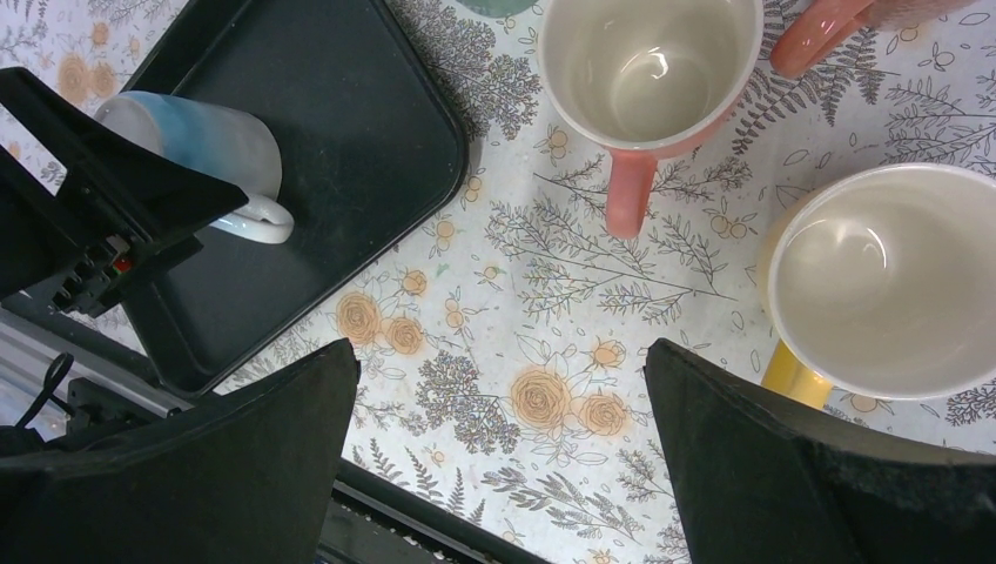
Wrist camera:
Is the yellow mug located at <881, 282> down or up from the pink mug located at <646, 71> as it appears in the image?
=> down
In the frame, is the pink mug located at <646, 71> left or right of the gripper jaws?
=> right
keeping the gripper still, which horizontal direction in the frame should the yellow mug located at <881, 282> go to line up with it?
=> left
Does a 3.5 cm forward stroke of the gripper leave the fingertips short of the yellow mug located at <881, 282>? Reply YES or NO.
=> YES
